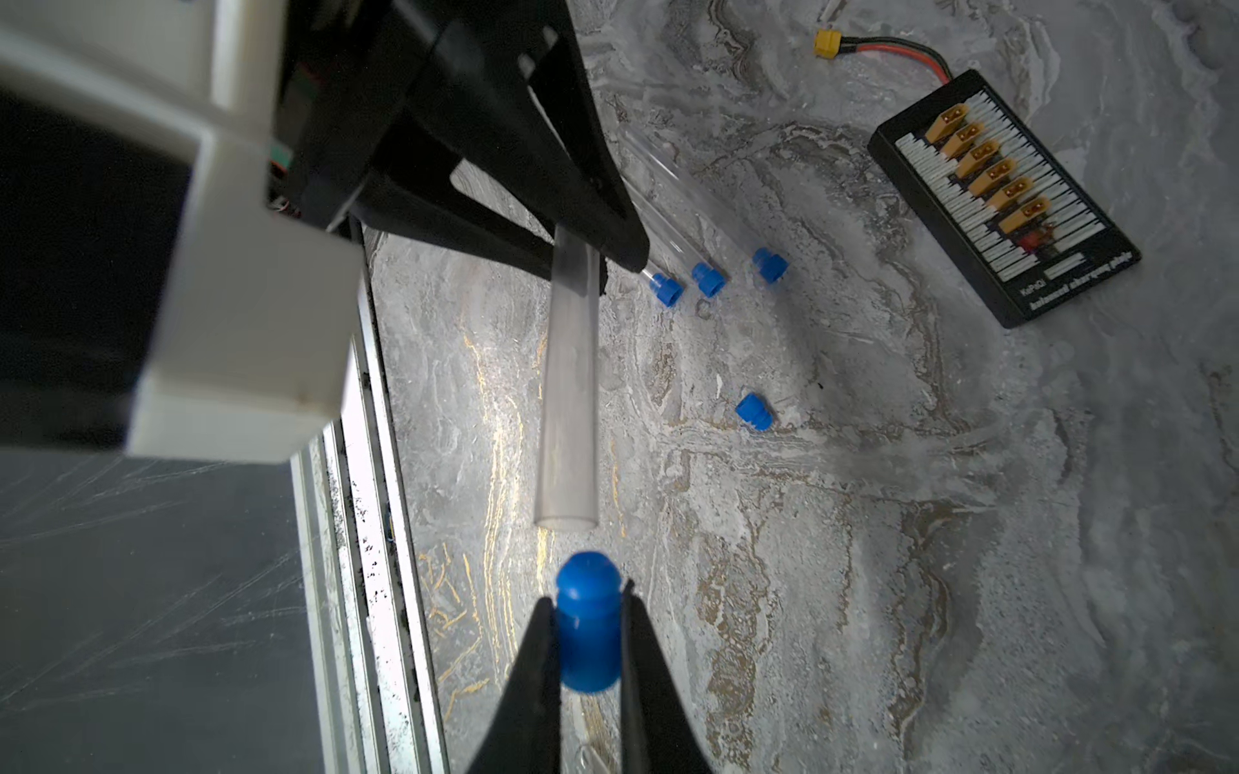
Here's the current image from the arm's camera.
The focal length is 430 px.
what is distance of the loose stopper at pixel (755,411) to the camera
Give it in cm. Return JSON. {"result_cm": 27.2}
Tell me how far into the scene the blue stopper at pixel (590,638) sits, measured from the camera. Give it in cm. Return JSON. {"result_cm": 7.7}
Camera distance of the tabletop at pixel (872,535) (cm)? Return JSON. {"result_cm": 26.0}
The blue stopper at pixel (590,638) width (cm)? Return JSON. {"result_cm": 1.2}
how far away is the loose stopper at pixel (755,411) from the tabletop
Give it in cm. Return JSON. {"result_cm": 9.6}
